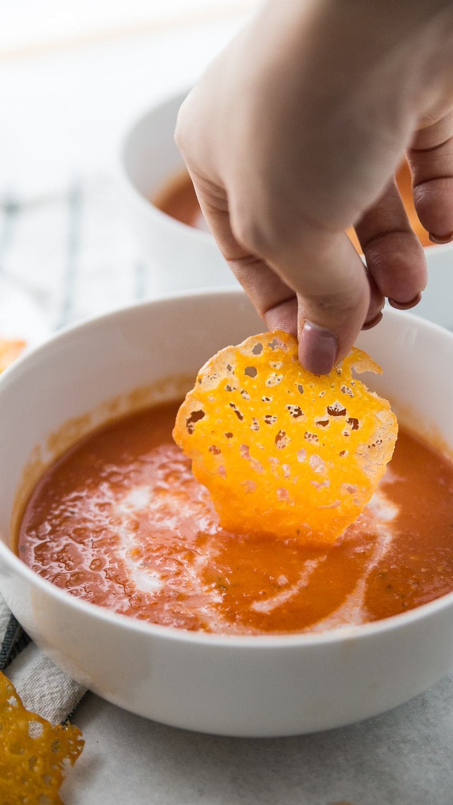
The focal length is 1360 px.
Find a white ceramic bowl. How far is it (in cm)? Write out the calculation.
Location: (156, 226)
Endpoints: (140, 118), (188, 287)
Apparent size = √((188 − 140)² + (287 − 118)²) = 176 px
Actual size ≈ 7.7 cm
Distance from the camera = focal length × actual size ÷ apparent size = 1360 × 7.7 ÷ 176 = 59.5 cm
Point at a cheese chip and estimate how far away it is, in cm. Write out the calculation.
Location: (285, 439)
Endpoints: (192, 390), (375, 487)
Apparent size = √((375 − 192)² + (487 − 390)²) = 207 px
Actual size ≈ 7.1 cm
Distance from the camera = focal length × actual size ÷ apparent size = 1360 × 7.1 ÷ 207 = 46.6 cm
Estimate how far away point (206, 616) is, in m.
0.438
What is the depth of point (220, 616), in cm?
43.8
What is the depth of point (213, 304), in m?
0.531
